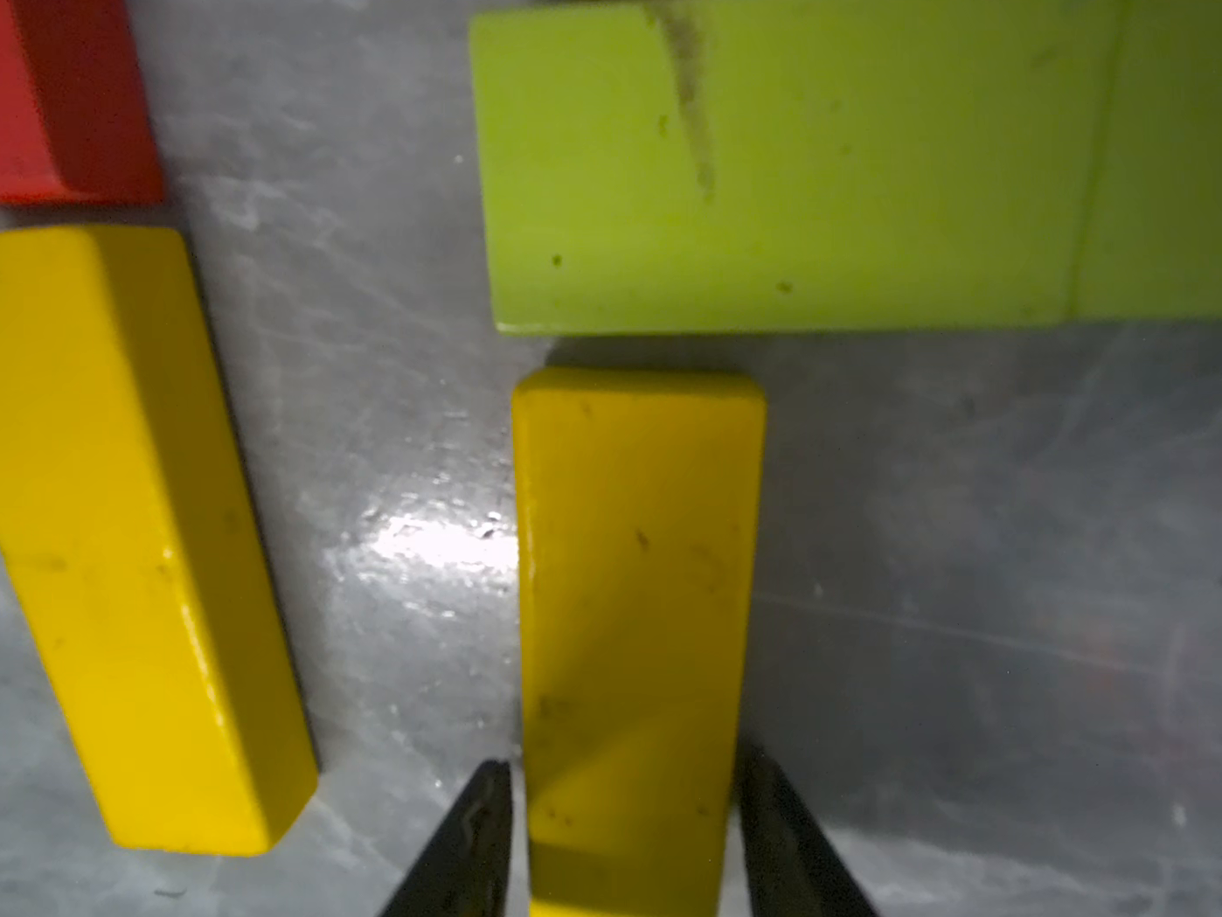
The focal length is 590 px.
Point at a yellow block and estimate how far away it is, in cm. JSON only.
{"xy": [639, 627], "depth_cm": 7.5}
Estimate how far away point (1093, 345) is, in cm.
7.3
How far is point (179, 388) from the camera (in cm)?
7.9
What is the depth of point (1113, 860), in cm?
9.4
